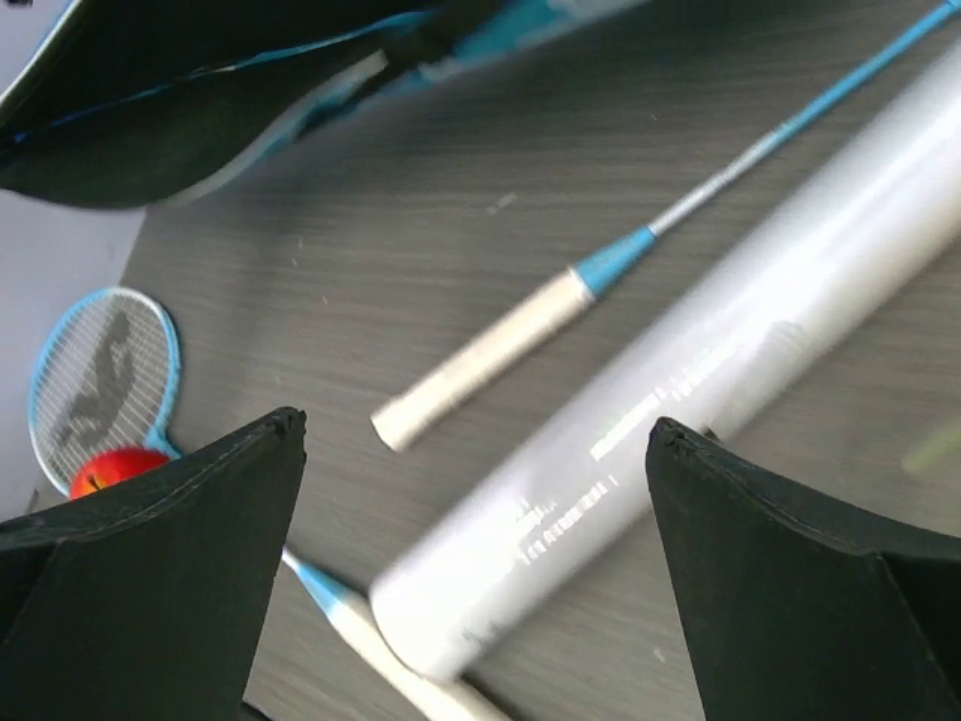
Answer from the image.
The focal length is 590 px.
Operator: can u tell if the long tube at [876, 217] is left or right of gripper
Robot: right
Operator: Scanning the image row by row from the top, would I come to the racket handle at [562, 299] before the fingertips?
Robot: yes
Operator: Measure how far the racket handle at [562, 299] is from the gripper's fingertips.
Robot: ~21.4 centimeters
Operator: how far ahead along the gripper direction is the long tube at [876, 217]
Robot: ~12.5 centimeters
